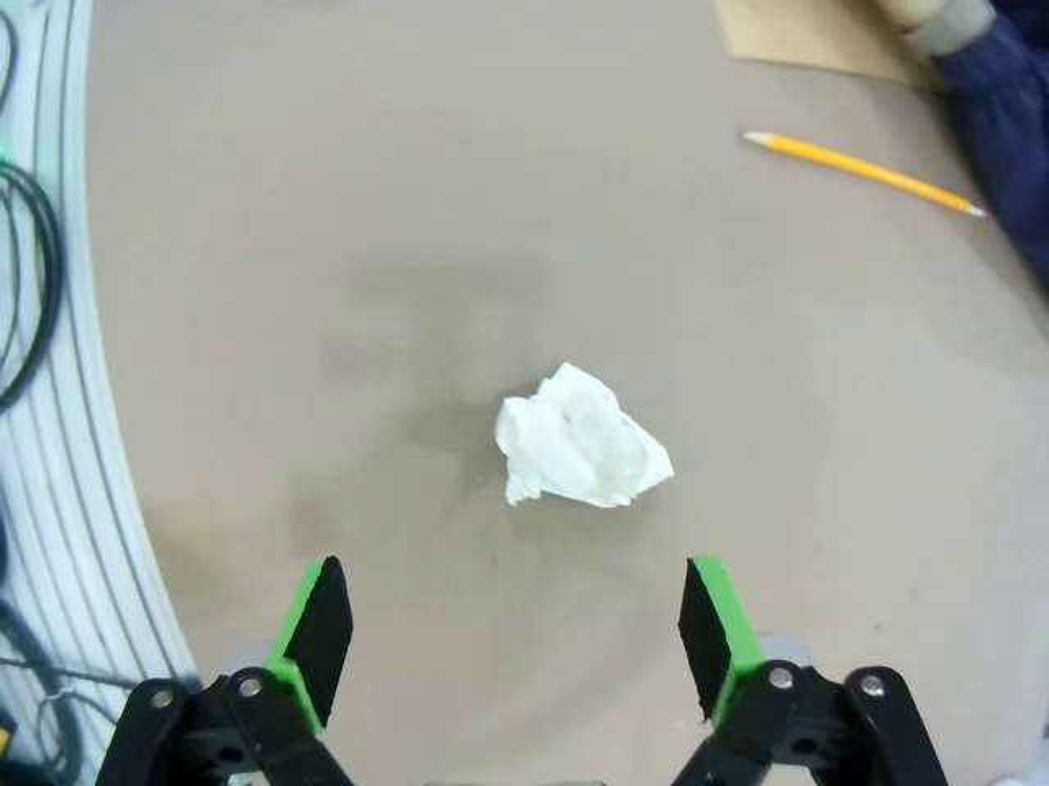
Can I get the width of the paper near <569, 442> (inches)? roughly 2 in
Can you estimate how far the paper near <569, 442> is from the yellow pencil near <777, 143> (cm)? Looks like 18 cm.
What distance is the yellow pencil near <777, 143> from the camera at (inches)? Approximately 10 in.
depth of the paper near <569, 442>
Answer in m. Roughly 0.23 m.
